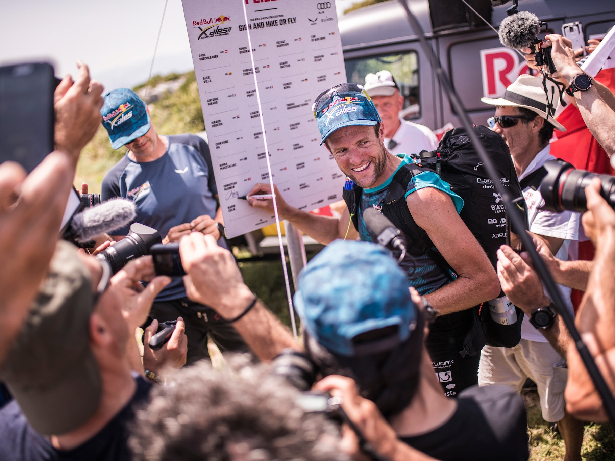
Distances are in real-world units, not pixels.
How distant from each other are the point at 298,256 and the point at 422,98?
2.57 meters

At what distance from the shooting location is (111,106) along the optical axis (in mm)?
3120

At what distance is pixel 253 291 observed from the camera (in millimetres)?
5677

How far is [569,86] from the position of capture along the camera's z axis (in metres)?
2.66

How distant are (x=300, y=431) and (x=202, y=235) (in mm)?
837

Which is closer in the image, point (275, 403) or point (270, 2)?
point (275, 403)

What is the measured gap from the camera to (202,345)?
336 centimetres

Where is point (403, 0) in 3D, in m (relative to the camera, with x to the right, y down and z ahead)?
(0.32, -0.76, 1.49)

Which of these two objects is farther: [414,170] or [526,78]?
[526,78]

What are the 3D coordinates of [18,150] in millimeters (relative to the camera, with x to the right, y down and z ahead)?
(-829, -229, 1269)

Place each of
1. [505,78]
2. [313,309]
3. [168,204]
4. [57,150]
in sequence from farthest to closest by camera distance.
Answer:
[505,78], [168,204], [57,150], [313,309]

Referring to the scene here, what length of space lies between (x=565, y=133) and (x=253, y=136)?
2.51 metres

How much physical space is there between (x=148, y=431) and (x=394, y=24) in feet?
16.1

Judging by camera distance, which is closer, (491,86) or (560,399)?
(560,399)

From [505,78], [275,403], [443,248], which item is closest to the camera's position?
[275,403]

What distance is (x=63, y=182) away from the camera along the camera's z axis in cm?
93

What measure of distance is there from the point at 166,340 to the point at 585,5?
4.92 metres

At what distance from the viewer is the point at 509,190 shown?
7.60ft

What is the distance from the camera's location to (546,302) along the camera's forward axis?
1.87m

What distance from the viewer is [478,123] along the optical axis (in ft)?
15.6

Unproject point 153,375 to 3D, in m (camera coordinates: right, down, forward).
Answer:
(-0.76, 0.71, 2.19)

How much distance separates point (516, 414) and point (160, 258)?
1.26 metres

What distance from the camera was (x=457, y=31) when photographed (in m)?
4.58
